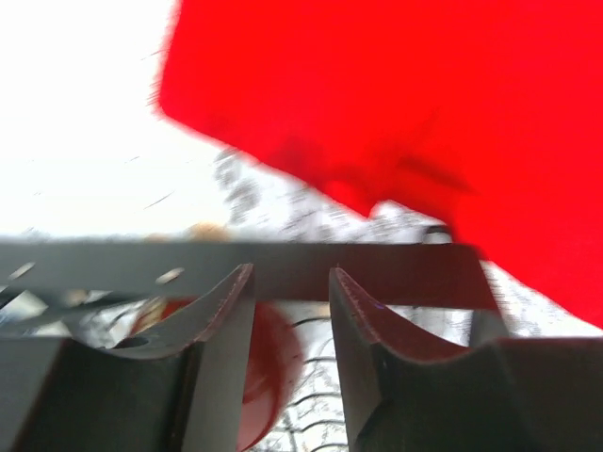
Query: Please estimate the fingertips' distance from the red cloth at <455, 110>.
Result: It measures 10.8 centimeters.
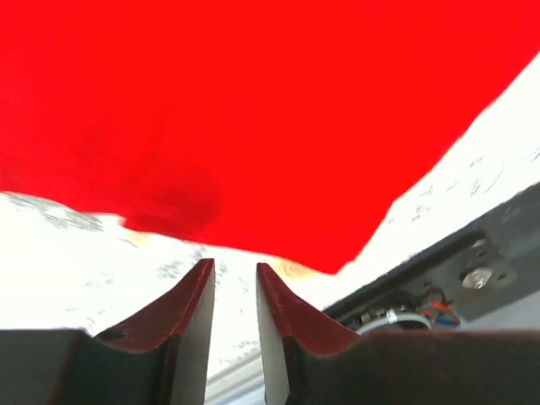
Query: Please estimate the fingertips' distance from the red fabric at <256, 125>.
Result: It measures 6.3 centimeters.
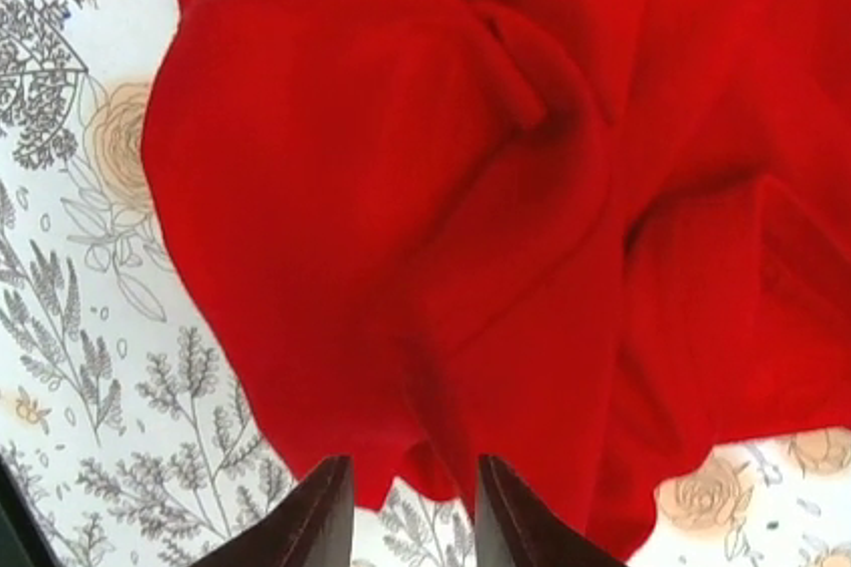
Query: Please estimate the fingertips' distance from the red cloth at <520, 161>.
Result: It measures 6.5 centimeters.
